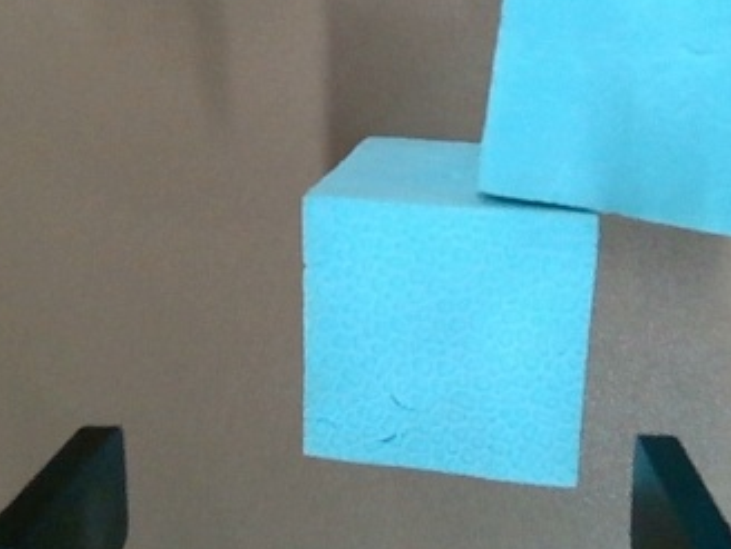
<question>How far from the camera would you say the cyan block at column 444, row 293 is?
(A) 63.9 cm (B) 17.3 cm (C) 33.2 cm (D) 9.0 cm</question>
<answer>(B) 17.3 cm</answer>
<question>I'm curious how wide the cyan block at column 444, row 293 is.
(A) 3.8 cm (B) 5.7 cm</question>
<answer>(B) 5.7 cm</answer>
